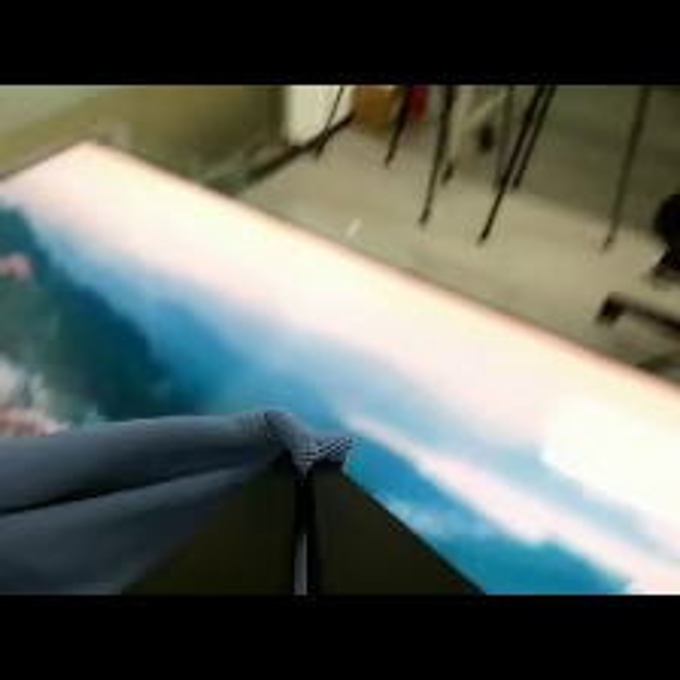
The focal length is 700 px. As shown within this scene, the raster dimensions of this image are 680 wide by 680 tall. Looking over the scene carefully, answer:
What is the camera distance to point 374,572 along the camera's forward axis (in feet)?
0.421

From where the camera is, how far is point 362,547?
0.444 ft

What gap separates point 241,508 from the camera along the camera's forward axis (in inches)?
6.06
